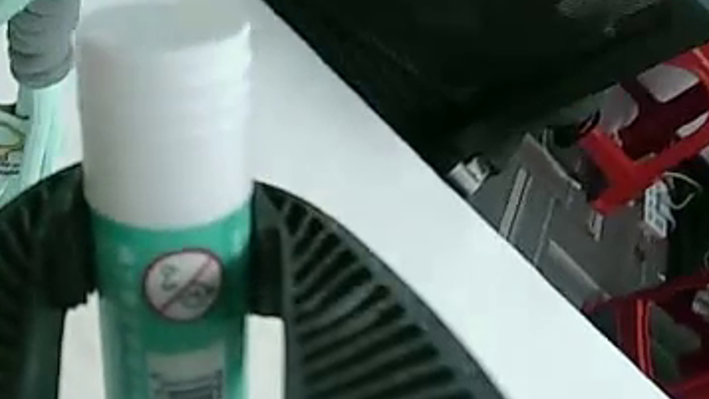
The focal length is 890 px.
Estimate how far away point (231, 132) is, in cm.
11.7
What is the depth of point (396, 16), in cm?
68.2
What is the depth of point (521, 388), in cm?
51.2
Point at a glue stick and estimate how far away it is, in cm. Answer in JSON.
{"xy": [167, 272], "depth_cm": 12.0}
